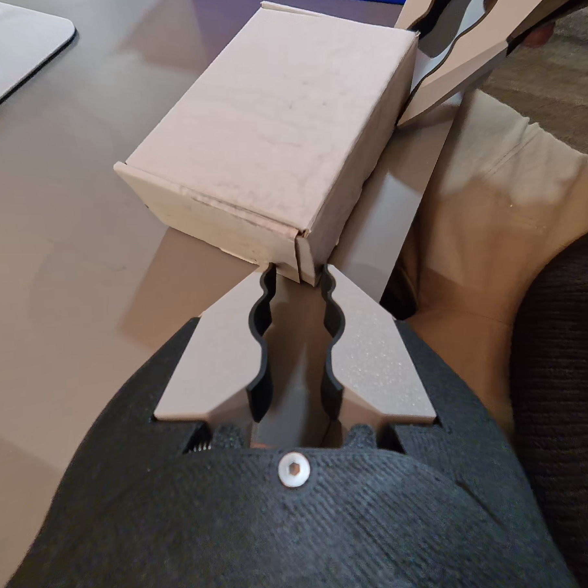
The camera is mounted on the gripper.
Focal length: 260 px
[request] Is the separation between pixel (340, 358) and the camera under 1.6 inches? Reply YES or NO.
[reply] NO.
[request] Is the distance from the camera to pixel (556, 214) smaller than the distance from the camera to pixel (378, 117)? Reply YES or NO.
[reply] NO.
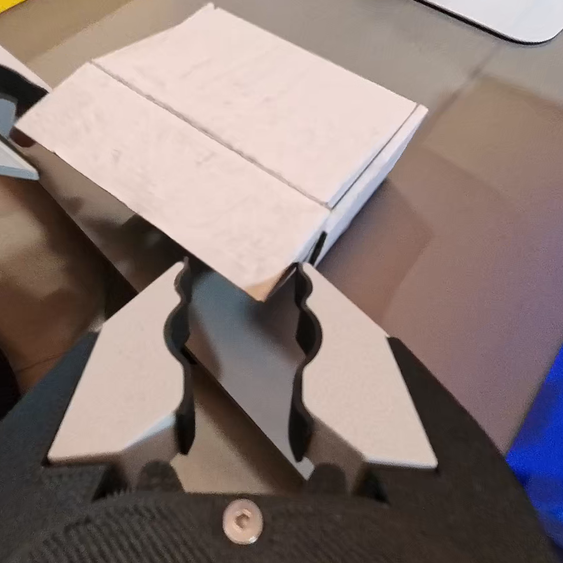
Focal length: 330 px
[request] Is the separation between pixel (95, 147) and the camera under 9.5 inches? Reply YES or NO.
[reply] YES.
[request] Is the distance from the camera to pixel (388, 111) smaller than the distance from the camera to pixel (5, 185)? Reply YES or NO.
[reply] YES.
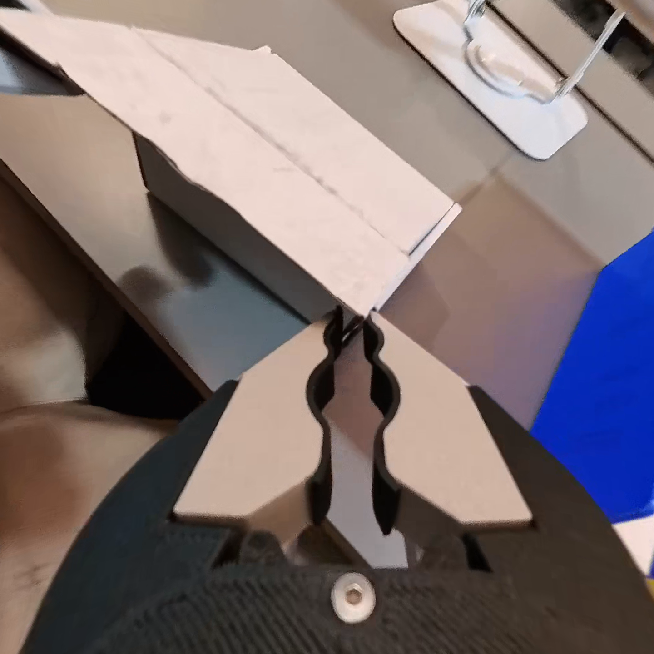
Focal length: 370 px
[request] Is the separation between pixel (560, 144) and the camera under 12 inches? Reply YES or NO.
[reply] NO.
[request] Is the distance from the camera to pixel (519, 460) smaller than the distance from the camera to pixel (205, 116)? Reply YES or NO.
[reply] YES.
